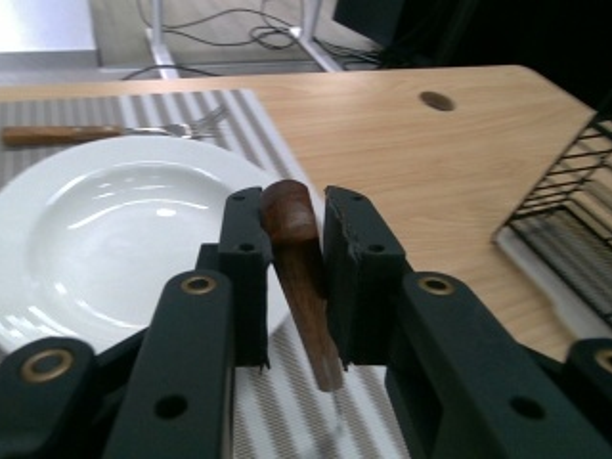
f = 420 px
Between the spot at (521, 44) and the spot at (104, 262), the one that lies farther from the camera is the spot at (521, 44).
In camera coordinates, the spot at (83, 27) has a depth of 1.53 m.
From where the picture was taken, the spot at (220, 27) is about 2.14 m away.
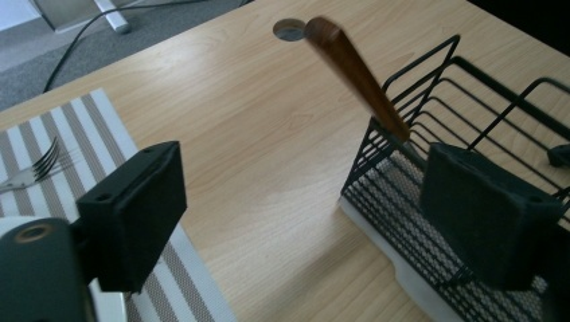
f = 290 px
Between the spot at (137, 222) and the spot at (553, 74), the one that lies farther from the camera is the spot at (553, 74).
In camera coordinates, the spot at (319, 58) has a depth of 0.37 m.
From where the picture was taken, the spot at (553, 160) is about 0.29 m away.
